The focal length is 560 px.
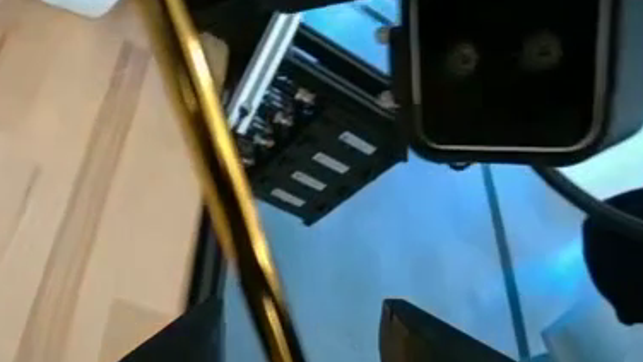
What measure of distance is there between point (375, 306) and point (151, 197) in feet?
4.685

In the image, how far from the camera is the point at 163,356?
0.074 metres

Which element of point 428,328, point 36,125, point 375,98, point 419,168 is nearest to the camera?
point 428,328

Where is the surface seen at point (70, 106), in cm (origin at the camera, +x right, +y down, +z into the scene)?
(-18.7, -5.6, 39.8)

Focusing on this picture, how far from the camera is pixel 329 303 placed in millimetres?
1623

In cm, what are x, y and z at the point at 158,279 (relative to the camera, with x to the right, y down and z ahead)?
(-11.5, 6.9, 37.4)

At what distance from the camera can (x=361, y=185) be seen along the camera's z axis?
694mm

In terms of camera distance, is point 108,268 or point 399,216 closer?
point 108,268

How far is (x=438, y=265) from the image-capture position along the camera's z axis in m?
2.075

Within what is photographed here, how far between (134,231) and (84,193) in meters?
0.043

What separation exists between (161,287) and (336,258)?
1.389 meters

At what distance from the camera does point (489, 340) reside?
2039mm

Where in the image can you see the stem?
(218, 185)

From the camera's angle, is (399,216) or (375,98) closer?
(375,98)

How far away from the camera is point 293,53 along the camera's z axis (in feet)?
1.907

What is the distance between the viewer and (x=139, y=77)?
0.457m

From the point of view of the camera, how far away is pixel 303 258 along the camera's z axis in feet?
5.401

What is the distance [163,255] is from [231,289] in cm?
6.0
